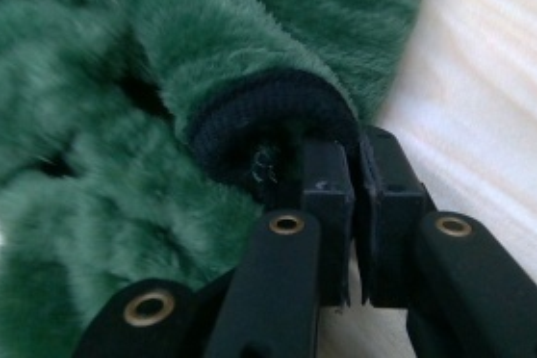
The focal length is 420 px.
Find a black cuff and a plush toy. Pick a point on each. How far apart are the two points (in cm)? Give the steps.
Black cuff: pixel (281, 104), depth: about 8.6 cm
Plush toy: pixel (143, 35), depth: about 9.9 cm
Difference across the image: about 3.8 cm
Depth difference = 9.9 - 8.6 = 1.3 cm
Total distance = sqrt(difference across the image^2 + depth difference^2) = sqrt(3.8^2 + 1.3^2) = 4.0 cm
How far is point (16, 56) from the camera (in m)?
0.11
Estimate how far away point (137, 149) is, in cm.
10.4
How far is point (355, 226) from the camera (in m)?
0.09
